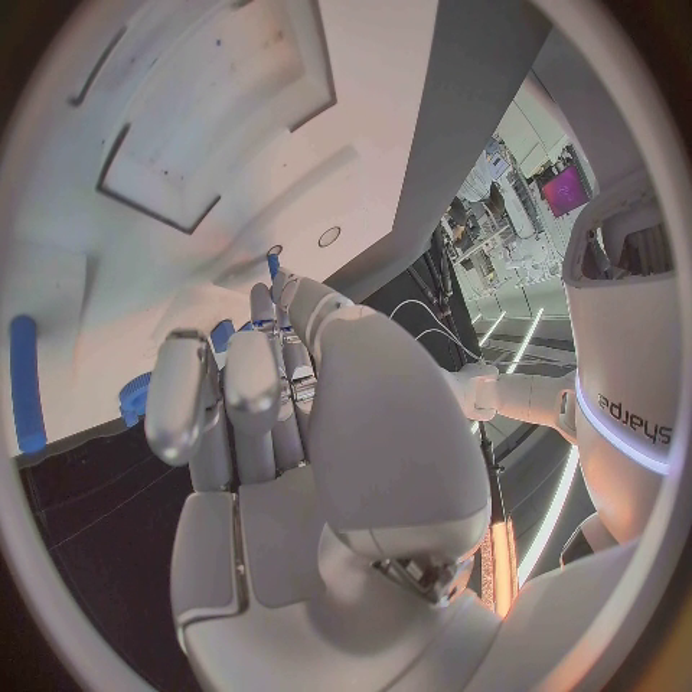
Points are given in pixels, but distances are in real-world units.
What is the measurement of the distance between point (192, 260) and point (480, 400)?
54.1cm

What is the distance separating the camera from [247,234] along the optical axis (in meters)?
0.10

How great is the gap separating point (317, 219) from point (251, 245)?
5.1 centimetres

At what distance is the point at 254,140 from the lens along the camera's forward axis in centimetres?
4.6

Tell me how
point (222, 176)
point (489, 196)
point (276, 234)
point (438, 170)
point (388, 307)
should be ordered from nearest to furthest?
point (222, 176)
point (276, 234)
point (438, 170)
point (388, 307)
point (489, 196)

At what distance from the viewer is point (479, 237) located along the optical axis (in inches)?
109.20

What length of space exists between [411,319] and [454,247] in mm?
3077

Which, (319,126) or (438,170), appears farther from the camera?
(438,170)

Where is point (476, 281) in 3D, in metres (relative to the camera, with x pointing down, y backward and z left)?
(-1.072, -3.438, -2.887)

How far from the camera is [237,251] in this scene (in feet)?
0.35

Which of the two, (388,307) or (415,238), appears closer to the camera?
(415,238)

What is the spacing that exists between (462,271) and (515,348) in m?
1.74

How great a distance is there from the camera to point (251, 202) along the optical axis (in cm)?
8.2

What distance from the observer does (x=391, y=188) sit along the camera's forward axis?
5.90 inches

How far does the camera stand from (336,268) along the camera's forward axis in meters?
0.25

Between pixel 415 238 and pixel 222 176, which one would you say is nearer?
pixel 222 176

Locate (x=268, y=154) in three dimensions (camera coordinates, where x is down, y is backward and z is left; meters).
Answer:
(-0.064, -0.065, 0.030)

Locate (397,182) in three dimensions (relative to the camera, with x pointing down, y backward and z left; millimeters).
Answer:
(-115, -145, -51)

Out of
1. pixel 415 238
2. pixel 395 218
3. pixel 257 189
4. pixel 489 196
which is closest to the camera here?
pixel 257 189

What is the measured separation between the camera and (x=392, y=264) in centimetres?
44.5

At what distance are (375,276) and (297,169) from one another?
1.231ft

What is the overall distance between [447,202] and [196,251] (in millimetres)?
358

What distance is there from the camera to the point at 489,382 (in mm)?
389
